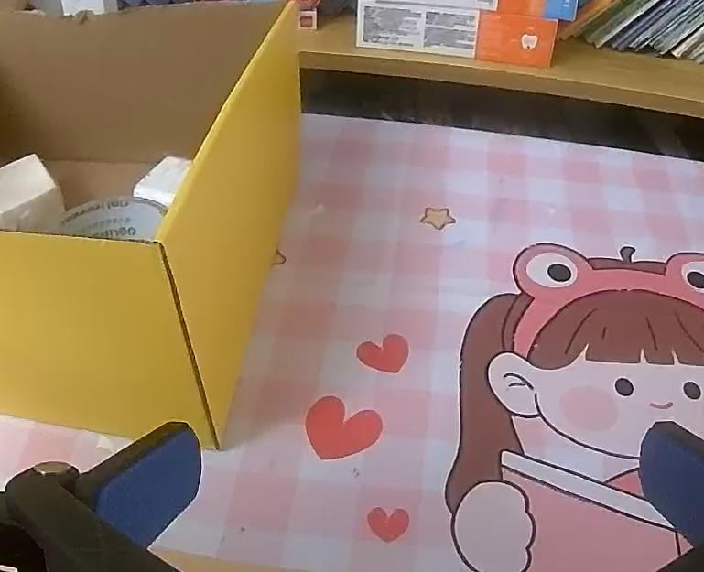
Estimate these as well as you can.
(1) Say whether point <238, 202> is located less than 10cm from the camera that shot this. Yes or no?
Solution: No.
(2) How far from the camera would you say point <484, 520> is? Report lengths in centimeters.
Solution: That's 26.5cm.
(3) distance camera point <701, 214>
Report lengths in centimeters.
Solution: Estimated at 41.0cm.
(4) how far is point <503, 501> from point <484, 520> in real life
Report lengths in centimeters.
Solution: Just about 1.2cm.
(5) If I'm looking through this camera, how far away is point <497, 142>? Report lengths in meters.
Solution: I'd say 0.465m.
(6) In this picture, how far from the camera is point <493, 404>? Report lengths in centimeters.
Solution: It's 30.8cm away.
